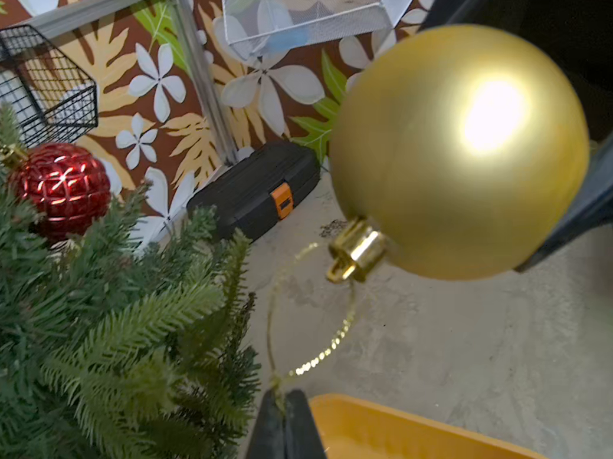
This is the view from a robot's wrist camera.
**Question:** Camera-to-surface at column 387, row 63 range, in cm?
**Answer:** About 8.6 centimetres

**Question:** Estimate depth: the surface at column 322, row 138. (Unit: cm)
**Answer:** About 84.1 centimetres

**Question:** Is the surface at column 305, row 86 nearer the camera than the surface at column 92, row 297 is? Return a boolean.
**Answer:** False

